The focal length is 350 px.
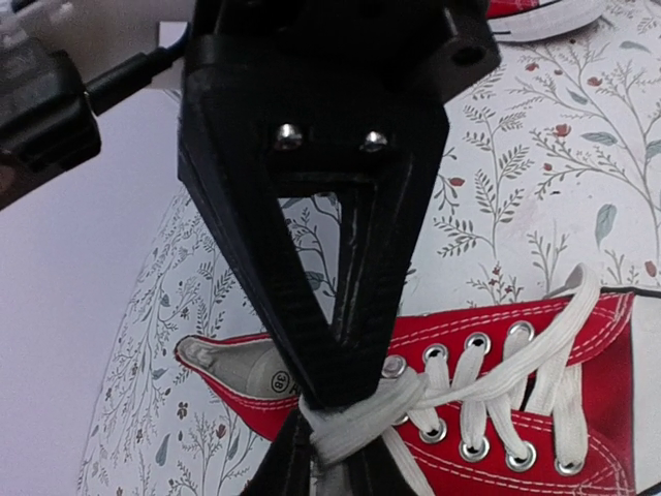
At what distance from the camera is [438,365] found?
0.113 metres

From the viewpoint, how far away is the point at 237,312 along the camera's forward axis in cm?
28.4

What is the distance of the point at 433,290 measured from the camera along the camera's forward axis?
18.6 cm

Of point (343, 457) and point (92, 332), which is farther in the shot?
point (92, 332)

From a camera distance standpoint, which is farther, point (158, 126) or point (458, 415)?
point (158, 126)

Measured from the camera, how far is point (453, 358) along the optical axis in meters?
0.114

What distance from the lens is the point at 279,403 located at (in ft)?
0.438

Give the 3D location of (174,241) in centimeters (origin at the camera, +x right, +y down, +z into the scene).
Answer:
(-21.3, -0.3, 45.8)

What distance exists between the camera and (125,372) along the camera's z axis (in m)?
0.358

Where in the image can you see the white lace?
(356, 413)

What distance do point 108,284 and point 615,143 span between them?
0.581 m

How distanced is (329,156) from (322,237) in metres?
0.190

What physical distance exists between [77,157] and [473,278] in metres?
0.179

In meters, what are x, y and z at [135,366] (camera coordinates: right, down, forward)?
(-0.221, 0.142, 0.349)

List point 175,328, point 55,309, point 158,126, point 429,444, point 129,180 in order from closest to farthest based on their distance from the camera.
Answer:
point 429,444 → point 175,328 → point 55,309 → point 129,180 → point 158,126

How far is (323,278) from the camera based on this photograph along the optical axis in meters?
0.243

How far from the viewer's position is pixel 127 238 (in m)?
0.488

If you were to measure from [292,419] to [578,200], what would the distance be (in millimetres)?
174
